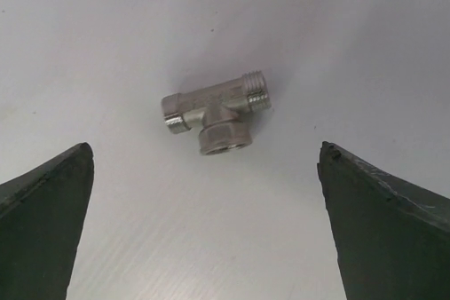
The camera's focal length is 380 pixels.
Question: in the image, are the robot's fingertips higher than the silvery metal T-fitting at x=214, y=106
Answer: no

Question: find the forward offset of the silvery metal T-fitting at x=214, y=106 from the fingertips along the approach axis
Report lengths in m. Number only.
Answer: 0.04

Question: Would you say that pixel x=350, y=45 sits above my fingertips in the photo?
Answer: yes

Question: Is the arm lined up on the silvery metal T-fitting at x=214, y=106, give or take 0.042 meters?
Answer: yes

